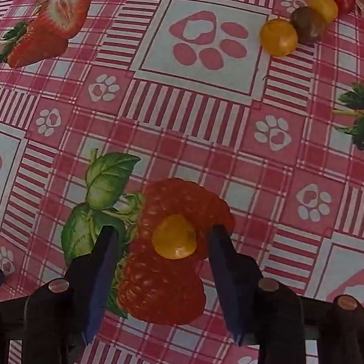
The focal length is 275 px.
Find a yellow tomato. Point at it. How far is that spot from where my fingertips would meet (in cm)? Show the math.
Where the fingertips would meet: at (164, 240), depth ≈ 12.9 cm
Yellow tomato: at (174, 236), depth ≈ 11.4 cm
Ahead = object depth − fingertip depth = 11.4 − 12.9 = -1.5 cm
Right of the fingertips ≈ 0.4 cm
Down from the fingertips ≈ -0.6 cm
Total distance = √(ahead² + right² + down²) = √((-1.5)² + 0.4² + (-0.6)²) = 1.7 cm
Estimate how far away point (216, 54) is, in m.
0.143
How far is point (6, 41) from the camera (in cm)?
18.4
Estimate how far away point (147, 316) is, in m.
0.123
